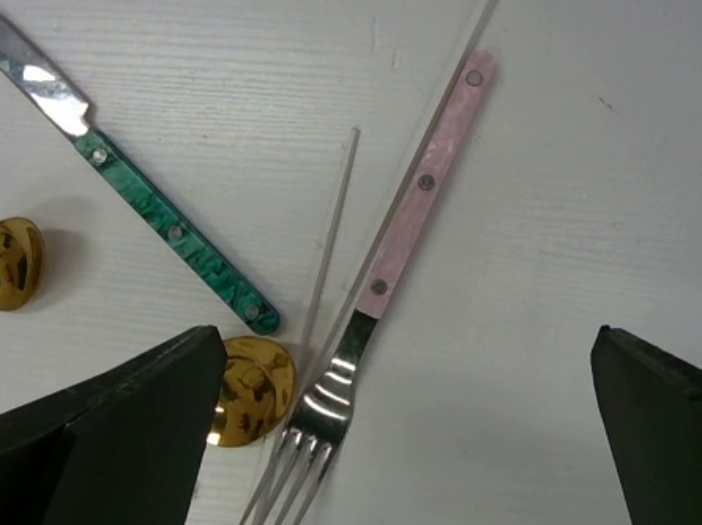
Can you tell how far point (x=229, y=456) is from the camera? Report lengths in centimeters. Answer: 27.2 centimeters
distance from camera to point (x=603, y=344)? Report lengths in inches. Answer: 5.4 inches
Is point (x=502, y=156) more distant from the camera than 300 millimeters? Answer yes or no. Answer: no
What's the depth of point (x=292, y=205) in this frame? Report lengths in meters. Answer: 0.265 meters
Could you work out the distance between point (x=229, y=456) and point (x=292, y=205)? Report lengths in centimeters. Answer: 11.1 centimeters
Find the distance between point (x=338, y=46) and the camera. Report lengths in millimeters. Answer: 259 millimeters
